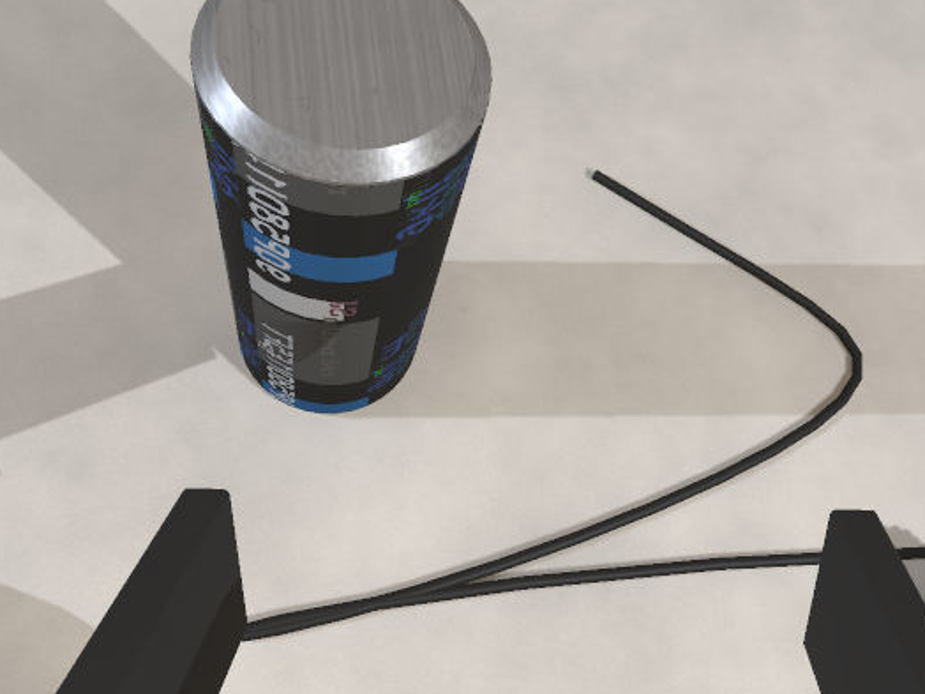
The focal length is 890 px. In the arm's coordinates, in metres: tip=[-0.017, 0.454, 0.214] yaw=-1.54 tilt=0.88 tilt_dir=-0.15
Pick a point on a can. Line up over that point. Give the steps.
Can: pixel (336, 161)
Going straight down, the gripper lands at: (414, 649)
Gap right in the picture ≈ -0.034 m
Gap up in the picture ≈ 0.065 m
Picture right, in the arm's axes = (cos(yaw), sin(yaw)) = (cos(-1.54), sin(-1.54)) = (0.031, -1.000)
Picture up, in the arm's axes = (-sin(yaw), cos(yaw)) = (1.000, 0.031)
Move = gap right * picture right + gap up * picture up = -0.034 * (0.031, -1.000) + 0.065 * (1.000, 0.031) = (0.064, 0.036) m
Goal = tip + move = (-0.017, 0.454) + (0.064, 0.036) = (0.047, 0.490) m
Length of the move = sqrt(0.064^2 + 0.036^2) = 0.073 m
Lined up before the move (within 0.02 m)? 0.073 >= 0.02, so no
